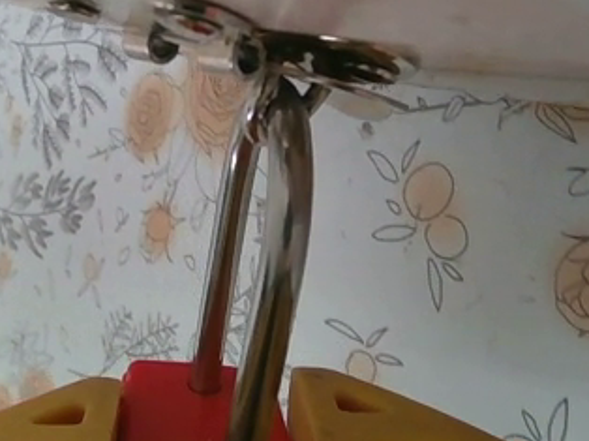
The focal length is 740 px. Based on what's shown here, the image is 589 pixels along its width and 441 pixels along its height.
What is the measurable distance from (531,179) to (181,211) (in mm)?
114

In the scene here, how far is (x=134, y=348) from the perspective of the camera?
0.798 ft

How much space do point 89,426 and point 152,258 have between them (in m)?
0.162

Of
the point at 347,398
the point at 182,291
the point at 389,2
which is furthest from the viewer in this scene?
the point at 182,291

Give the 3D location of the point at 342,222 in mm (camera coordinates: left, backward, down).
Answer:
(-11, -174, 0)

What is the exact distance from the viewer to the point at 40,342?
299 millimetres

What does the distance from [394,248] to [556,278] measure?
3.6cm

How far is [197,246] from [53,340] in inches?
4.22

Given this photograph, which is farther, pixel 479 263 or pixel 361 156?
pixel 361 156

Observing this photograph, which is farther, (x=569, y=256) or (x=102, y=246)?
(x=102, y=246)

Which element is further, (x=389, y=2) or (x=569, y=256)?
(x=569, y=256)

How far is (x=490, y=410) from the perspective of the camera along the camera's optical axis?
146mm

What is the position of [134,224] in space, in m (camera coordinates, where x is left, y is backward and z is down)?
(0.054, -0.246, 0.001)

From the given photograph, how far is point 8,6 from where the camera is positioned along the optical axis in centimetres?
34.6

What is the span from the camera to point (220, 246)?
0.298 feet

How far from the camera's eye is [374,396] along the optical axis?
8.6cm

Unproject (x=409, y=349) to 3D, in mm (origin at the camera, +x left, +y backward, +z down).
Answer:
(-23, -160, 26)

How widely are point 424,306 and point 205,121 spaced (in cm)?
9.1

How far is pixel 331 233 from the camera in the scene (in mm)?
177

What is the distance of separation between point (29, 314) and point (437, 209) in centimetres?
21.3

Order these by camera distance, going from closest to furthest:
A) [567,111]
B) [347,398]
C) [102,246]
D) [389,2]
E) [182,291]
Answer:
1. [389,2]
2. [347,398]
3. [567,111]
4. [182,291]
5. [102,246]

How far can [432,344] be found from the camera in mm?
156

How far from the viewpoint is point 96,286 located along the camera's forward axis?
0.866 ft
